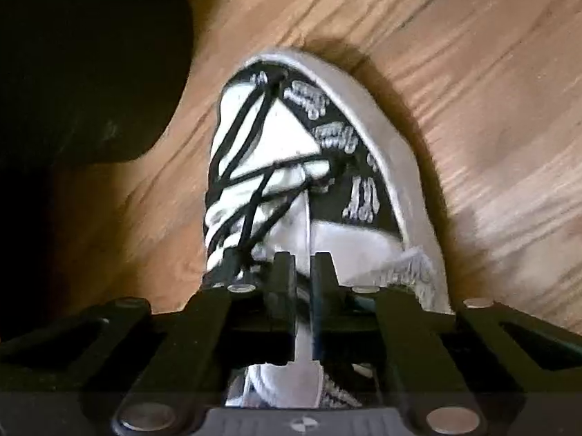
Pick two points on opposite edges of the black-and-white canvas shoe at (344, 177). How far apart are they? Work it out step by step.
Actual size ≈ 11.1 cm
Opposite edges: (210, 161), (420, 187)
Apparent size = √((420 − 210)² + (187 − 161)²) = 212 px
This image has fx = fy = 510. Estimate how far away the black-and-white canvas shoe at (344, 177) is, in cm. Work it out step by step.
Distance = focal length × actual size / apparent size = 510 × 11.1 / 212 = 26.7 cm
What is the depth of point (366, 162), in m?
0.241
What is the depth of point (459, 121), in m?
0.250
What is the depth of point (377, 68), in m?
0.288
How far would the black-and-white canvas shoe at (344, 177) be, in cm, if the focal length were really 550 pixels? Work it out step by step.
Distance = focal length × actual size / apparent size = 550 × 11.1 / 212 = 28.8 cm
